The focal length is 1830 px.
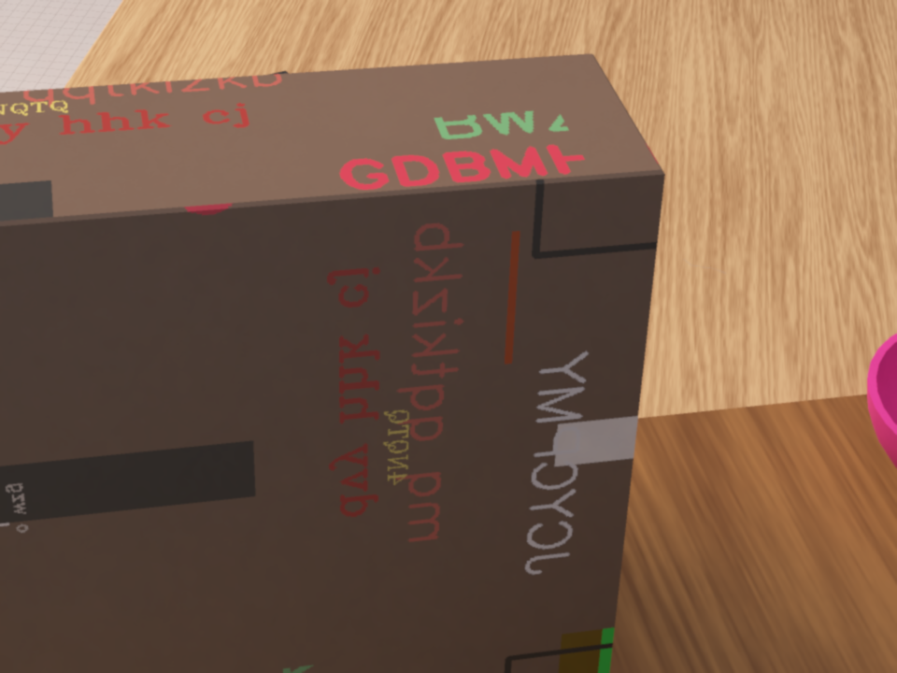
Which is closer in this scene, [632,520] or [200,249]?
[200,249]

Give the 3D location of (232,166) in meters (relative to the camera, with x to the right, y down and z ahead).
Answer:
(-0.048, -0.038, 0.405)

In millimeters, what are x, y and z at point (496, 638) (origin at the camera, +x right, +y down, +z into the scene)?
(13, 80, 482)

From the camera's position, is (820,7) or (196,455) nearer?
(196,455)

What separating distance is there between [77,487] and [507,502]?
106 mm

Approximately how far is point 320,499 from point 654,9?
1.902 ft

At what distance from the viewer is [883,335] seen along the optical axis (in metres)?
0.721

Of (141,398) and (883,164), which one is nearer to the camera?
(141,398)

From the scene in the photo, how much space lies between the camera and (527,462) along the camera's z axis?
0.450 metres

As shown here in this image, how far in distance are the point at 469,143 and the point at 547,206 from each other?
0.024m

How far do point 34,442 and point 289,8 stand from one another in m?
0.570

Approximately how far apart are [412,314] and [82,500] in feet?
0.294

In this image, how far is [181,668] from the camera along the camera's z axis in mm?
465

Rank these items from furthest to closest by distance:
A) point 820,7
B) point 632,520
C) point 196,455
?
point 820,7 → point 632,520 → point 196,455

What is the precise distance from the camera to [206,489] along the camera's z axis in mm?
434

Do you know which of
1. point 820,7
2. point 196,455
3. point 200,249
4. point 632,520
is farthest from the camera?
point 820,7

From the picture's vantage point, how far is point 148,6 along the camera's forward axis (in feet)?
3.116

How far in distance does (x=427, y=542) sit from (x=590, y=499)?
0.139ft

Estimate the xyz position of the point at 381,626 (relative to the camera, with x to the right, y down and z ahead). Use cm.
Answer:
(-1.7, 7.5, 47.1)

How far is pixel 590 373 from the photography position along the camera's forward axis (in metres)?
0.438

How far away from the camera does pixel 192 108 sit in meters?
0.427

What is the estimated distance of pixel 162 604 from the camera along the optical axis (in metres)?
0.452

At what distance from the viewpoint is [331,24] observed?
3.077 feet
